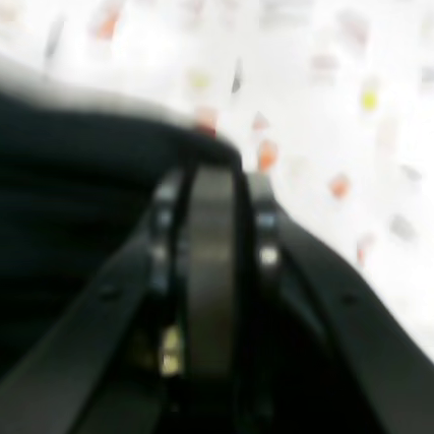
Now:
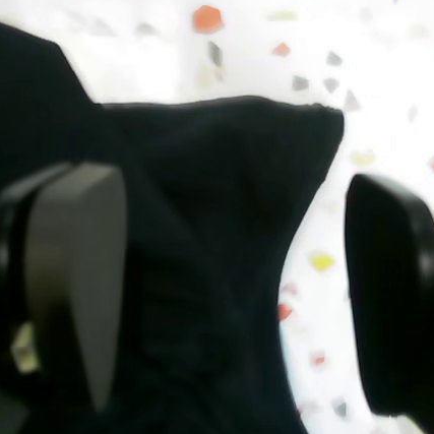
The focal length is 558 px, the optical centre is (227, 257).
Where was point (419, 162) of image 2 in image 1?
out of view
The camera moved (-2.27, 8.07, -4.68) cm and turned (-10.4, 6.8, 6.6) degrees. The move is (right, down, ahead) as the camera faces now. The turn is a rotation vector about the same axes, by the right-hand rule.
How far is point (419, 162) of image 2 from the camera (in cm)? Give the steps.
In image 1: out of view, so can't triangulate
Depth ≈ 25.5 cm
